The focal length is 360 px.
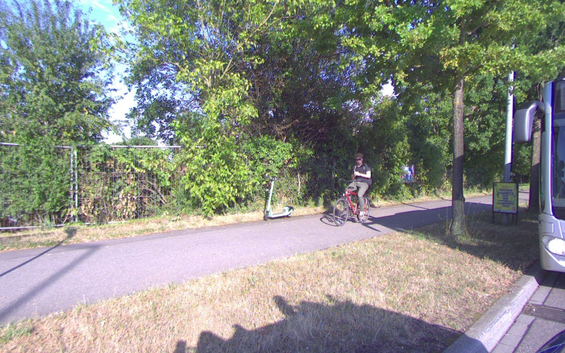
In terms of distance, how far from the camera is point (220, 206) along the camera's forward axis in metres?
9.28

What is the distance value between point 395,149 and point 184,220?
37.5ft

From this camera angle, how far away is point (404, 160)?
1701 centimetres

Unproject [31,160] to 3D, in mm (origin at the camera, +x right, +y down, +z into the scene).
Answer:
(-5554, -328, 7527)

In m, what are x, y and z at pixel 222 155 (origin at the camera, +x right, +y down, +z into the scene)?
(-1.55, -0.50, 9.04)

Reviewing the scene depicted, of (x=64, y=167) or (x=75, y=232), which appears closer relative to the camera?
(x=75, y=232)

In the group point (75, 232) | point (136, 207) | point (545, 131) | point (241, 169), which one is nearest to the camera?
point (545, 131)

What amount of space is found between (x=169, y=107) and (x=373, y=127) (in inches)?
315

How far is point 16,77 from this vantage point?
24.1ft

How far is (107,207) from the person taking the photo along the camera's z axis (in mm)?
8812

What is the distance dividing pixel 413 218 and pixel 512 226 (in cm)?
251

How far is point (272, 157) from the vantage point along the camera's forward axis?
35.3 feet

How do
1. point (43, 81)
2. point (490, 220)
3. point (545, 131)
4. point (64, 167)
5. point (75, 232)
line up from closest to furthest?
point (545, 131), point (75, 232), point (43, 81), point (64, 167), point (490, 220)

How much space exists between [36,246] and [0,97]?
4.27m

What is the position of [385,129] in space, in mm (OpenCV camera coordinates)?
(4244, -1880, 15299)

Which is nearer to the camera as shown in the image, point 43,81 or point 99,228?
point 99,228

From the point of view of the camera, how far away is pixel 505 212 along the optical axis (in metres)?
11.2

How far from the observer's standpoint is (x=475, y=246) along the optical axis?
709 cm

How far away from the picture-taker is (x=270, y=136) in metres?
12.0

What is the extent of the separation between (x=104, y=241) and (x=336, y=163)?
915cm

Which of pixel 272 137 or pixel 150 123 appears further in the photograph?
pixel 272 137

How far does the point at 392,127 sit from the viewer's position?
1507cm

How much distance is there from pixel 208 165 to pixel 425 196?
47.0 ft
